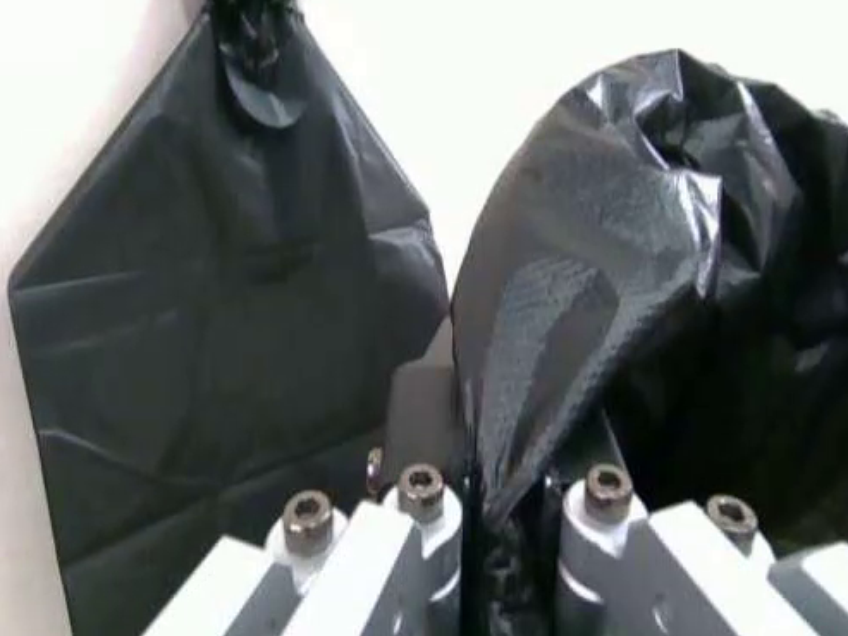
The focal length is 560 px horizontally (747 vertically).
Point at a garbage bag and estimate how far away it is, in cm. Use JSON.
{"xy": [226, 291], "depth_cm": 36.9}
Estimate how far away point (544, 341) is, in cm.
10.5
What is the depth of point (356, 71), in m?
0.43
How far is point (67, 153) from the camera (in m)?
0.32
